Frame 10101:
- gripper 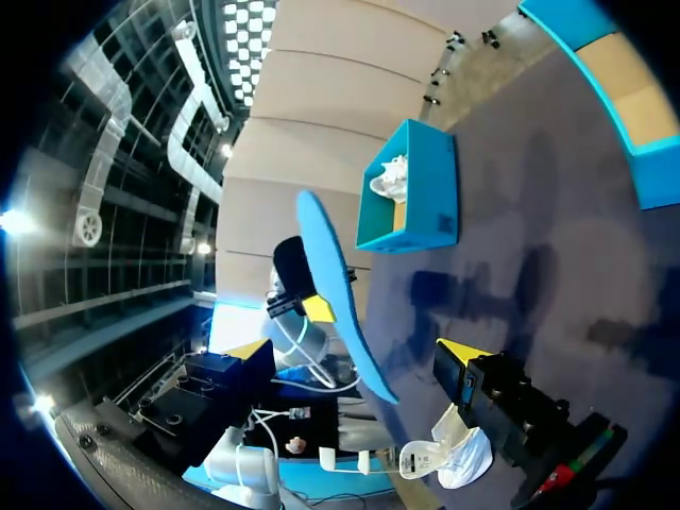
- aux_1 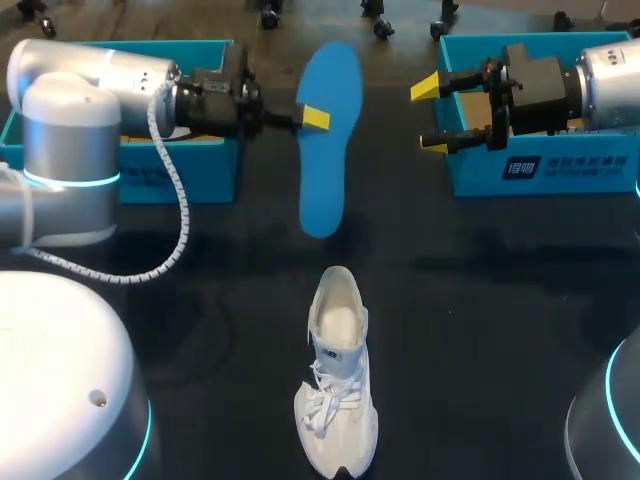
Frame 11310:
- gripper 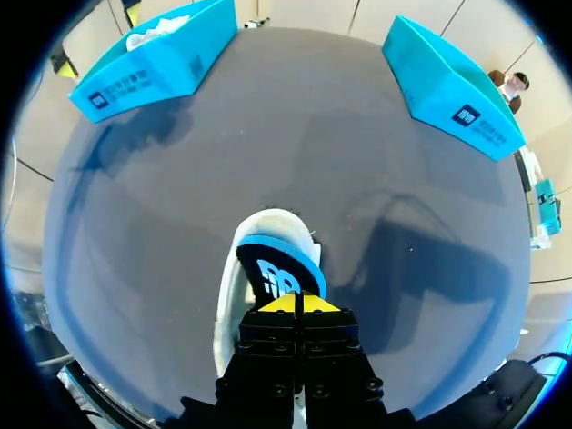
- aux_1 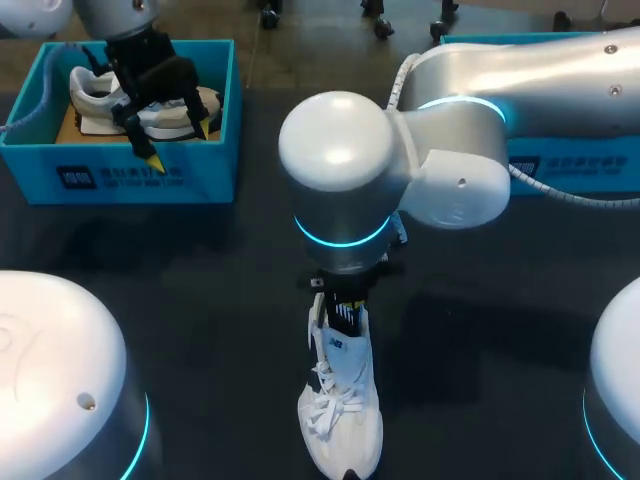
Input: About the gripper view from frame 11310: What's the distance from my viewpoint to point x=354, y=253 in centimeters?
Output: ~21.6 centimeters
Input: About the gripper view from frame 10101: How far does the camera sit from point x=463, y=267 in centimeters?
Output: ~44.4 centimeters
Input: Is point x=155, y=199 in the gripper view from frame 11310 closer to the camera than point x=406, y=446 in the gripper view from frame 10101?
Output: yes
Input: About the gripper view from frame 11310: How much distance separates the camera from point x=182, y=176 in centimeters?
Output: ~23.3 centimeters
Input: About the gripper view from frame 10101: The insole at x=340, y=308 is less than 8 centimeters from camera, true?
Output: no
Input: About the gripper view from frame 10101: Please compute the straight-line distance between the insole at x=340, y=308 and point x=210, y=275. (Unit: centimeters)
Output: ~656.1 centimeters
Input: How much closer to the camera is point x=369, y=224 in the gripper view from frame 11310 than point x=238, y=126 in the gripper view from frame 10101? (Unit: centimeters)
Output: 432.4 centimeters
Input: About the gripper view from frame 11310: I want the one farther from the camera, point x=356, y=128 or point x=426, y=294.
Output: point x=356, y=128
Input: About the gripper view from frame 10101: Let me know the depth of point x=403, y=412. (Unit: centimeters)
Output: ~56.1 centimeters
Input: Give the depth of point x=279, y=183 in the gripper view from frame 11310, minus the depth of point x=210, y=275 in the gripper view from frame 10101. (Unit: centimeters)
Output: -512.4 centimeters
